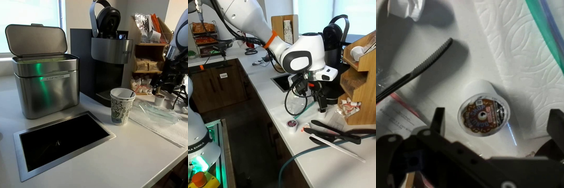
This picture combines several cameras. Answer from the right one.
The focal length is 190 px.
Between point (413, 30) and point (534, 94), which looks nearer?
point (413, 30)

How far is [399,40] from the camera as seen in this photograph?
18.7 cm

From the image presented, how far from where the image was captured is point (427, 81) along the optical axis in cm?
21.1

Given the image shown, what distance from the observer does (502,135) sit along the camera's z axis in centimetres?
25.2

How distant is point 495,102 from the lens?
17.8 centimetres

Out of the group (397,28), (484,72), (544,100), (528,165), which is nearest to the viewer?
(528,165)

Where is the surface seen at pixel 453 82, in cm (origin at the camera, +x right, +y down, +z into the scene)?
(-1.8, -1.3, 21.3)

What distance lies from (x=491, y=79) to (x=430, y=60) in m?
0.071

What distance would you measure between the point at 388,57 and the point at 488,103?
0.113m

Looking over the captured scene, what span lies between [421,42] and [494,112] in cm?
10.0

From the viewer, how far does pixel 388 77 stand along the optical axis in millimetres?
205

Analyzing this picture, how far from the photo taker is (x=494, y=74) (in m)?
0.211

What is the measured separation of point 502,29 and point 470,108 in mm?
82

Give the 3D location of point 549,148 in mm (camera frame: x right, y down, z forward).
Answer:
(103, 70, 254)

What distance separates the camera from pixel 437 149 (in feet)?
0.307

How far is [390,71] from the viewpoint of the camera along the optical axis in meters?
0.202

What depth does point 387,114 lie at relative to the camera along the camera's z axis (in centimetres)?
21.9

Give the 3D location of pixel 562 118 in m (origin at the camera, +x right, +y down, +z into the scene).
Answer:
(0.066, 0.018, 0.142)

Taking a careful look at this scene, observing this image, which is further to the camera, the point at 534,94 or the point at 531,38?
the point at 534,94

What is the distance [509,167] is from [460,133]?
16.1cm

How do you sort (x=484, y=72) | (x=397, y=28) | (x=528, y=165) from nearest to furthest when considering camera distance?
(x=528, y=165), (x=397, y=28), (x=484, y=72)

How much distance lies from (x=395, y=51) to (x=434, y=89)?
0.058m

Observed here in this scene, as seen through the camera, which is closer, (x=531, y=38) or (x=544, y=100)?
(x=531, y=38)
